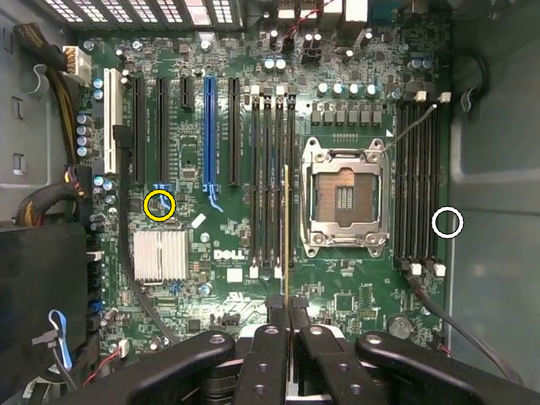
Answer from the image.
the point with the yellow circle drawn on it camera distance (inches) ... 11.4
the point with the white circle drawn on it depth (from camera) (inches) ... 11.5
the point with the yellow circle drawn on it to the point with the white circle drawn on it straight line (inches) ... 10.0
